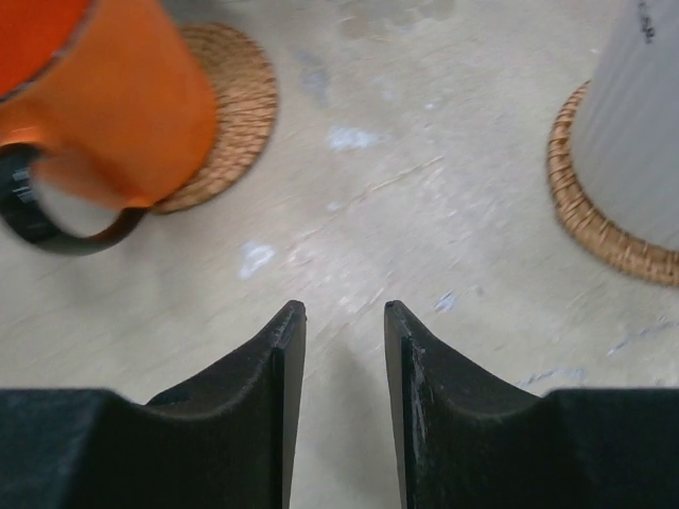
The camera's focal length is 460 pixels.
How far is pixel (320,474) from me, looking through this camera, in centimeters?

I'd estimate 17.2 centimeters.

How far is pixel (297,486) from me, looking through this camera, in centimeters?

I'd estimate 17.2 centimeters.

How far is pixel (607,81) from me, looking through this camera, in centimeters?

I'd estimate 13.9 centimeters.

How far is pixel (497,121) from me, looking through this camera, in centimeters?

I'd estimate 20.3 centimeters.

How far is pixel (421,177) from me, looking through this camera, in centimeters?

I'd estimate 20.1 centimeters.

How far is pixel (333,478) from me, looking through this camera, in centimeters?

I'd estimate 17.1 centimeters.

